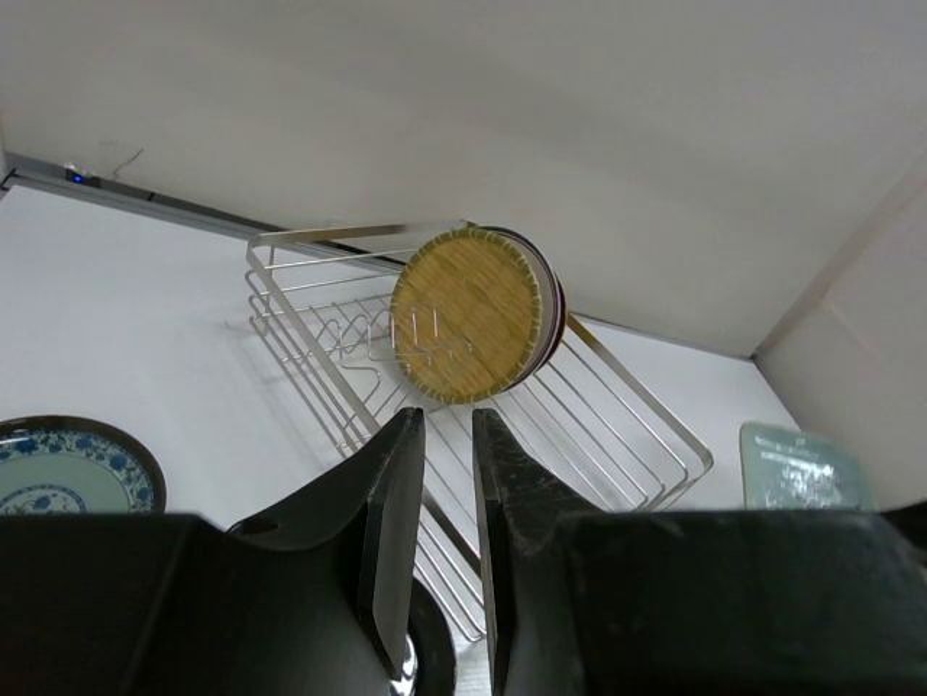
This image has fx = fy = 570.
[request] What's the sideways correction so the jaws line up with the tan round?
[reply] right 8 millimeters
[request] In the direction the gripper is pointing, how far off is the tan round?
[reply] 338 millimeters
